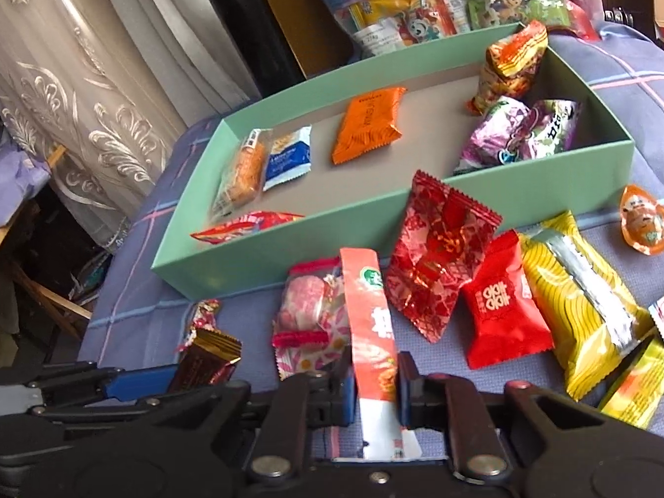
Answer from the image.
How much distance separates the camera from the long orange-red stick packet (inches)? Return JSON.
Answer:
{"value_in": 5.3}
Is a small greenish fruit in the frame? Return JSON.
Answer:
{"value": false}
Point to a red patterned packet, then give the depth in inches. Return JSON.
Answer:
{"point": [438, 249], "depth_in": 8.0}
